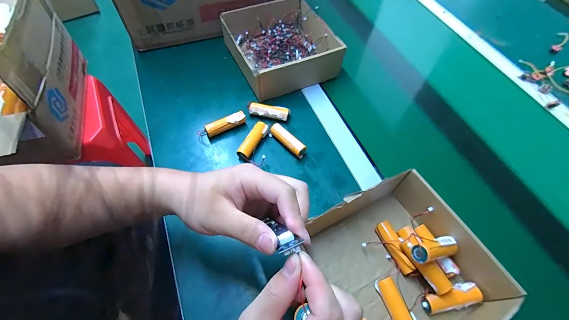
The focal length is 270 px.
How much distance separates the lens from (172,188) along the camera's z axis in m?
0.27

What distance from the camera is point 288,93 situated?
54.2 centimetres

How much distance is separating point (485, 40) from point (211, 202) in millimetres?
785

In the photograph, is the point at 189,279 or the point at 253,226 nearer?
the point at 253,226

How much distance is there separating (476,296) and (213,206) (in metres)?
0.34

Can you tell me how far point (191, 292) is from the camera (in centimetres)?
35.6

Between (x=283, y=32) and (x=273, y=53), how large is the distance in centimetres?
6.5

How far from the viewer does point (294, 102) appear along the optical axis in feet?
1.73

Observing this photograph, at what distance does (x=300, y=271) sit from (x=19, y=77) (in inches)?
24.70

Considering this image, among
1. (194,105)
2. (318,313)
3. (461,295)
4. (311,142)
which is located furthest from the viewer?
(194,105)

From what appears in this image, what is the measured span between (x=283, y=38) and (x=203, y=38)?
0.600ft

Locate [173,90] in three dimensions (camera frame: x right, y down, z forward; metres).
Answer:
(-0.224, -0.140, 0.550)

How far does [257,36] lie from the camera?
0.60 metres

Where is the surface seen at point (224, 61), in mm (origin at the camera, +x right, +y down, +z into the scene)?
(-129, -212, 587)

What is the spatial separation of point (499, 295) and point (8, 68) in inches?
32.20

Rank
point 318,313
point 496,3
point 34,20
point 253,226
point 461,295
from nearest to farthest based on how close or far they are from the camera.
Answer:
point 318,313 < point 253,226 < point 461,295 < point 34,20 < point 496,3

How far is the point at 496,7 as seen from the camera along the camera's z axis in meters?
0.76

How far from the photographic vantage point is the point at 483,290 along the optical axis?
1.122 feet

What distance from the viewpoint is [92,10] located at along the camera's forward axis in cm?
200.7

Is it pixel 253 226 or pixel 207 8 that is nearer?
pixel 253 226

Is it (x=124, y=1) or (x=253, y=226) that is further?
(x=124, y=1)

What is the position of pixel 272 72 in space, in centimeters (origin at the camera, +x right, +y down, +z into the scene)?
(-2.1, -15.4, 48.1)

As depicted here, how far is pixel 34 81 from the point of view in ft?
1.79
